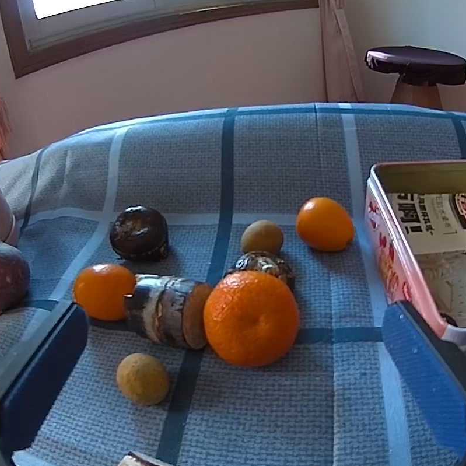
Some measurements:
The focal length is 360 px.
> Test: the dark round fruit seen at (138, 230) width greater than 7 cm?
no
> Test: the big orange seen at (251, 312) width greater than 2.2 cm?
yes
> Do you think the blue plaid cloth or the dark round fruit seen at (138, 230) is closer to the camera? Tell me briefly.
the blue plaid cloth
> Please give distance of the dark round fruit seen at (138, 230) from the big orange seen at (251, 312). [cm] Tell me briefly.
Somewhere around 12.1 cm.
